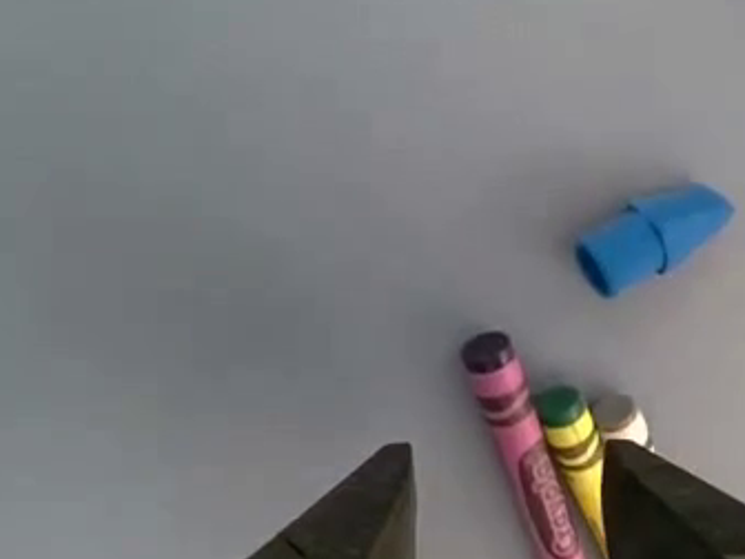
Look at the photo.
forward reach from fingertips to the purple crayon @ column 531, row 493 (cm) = 1.8
